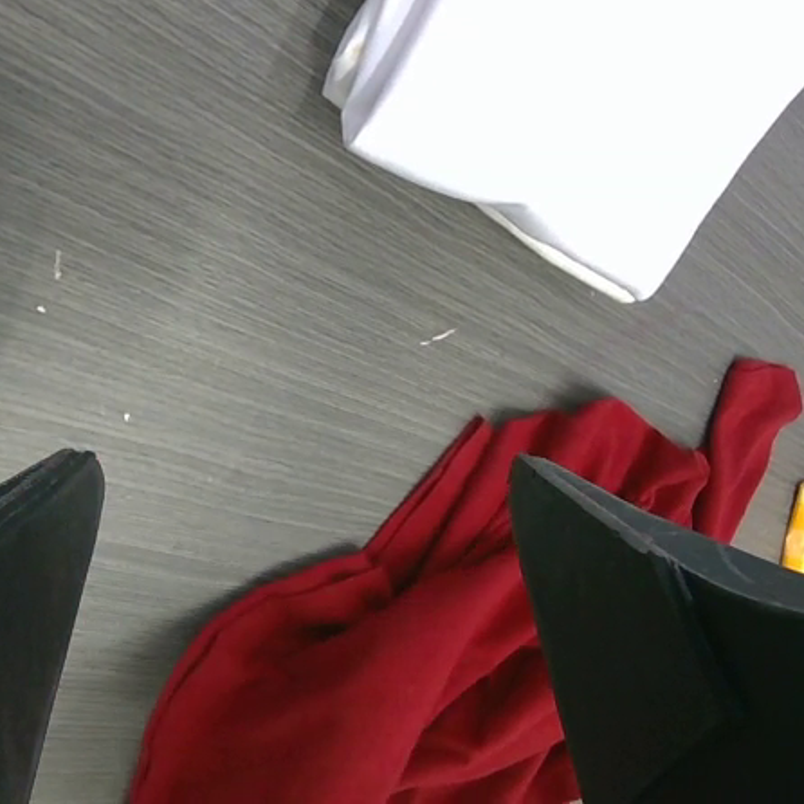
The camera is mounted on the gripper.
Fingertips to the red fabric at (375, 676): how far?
22.1 centimeters.

